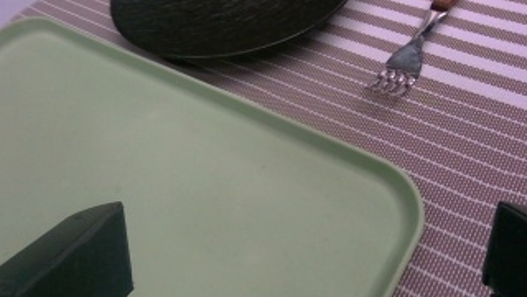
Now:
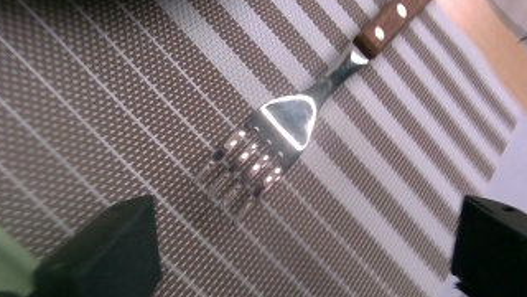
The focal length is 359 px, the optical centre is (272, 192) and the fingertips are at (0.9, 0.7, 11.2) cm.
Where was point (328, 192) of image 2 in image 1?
[447, 85]
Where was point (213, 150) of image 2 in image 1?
[370, 86]
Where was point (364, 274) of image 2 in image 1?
[490, 117]
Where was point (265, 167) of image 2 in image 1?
[400, 84]
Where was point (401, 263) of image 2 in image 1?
[519, 105]
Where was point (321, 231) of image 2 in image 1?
[449, 103]
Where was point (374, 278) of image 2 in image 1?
[499, 117]
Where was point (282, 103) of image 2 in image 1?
[397, 54]
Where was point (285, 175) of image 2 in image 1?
[414, 84]
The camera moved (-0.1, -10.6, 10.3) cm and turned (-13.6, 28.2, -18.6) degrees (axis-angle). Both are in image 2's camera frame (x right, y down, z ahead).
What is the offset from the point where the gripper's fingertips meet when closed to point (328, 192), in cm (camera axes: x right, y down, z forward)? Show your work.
In image 1: (447, 85)
Lens distortion: small
Without the rotation = (447, 85) rotated by (13.6, -28.2, 18.6) degrees = (303, 38)
Parallax in y = 38 - 192 = -154 px
Pixels from centre = 38 - 192 = -154 px
Depth = (focal length × move down - pixels from centre × move ahead) / parallax = (359 × (-10.6) - (-154) × 10.3) / (-154) = (-3805.4 - (-1586.2)) / (-154) = -2219.2 / (-154) = 14.4 cm
Right of the camera = (x - centre x) × depth / focal length = (328 - 272) × 14.4 / 359 = 2.2 cm
Down from the camera = (y - centre y) × depth / focal length = (192 - 192) × 14.4 / 359 = 0.0 cm
Offset = (right, down, depth) - fingertips = (2.2, 0.0, 14.4) - (0.9, 0.7, 11.2) = (1.3, -0.7, 3.2) cm
Between the fingers? no
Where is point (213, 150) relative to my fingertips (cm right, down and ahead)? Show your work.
In image 1: (370, 86)
Lens distortion: small
Without the rotation = (370, 86) rotated by (13.6, -28.2, 18.6) degrees = (238, 1)
Parallax in y = 1 - 150 = -149 px
Pixels from centre = 1 - 192 = -191 px
Depth = (focal length × move down - pixels from centre × move ahead) / parallax = (359 × (-10.6) - (-191) × 10.3) / (-149) = (-3805.4 - (-1967.3)) / (-149) = -1838.1 / (-149) = 12.3 cm
Right of the camera = (x - centre x) × depth / focal length = (213 - 272) × 12.3 / 359 = -2.0 cm
Down from the camera = (y - centre y) × depth / focal length = (150 - 192) × 12.3 / 359 = -1.4 cm
Offset = (right, down, depth) - fingertips = (-2.0, -1.4, 12.3) - (0.9, 0.7, 11.2) = (-2.9, -2.1, 1.1) cm
Between the fingers? no
